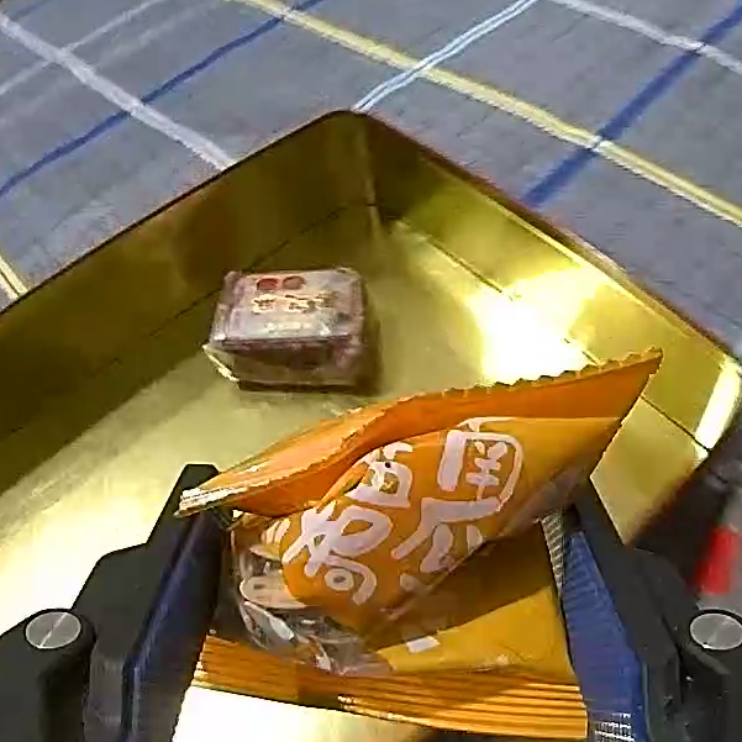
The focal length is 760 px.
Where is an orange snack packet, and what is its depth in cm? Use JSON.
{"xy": [380, 499], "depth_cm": 9.7}
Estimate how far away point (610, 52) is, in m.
0.369
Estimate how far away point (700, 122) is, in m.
0.325
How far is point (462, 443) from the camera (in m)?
0.099
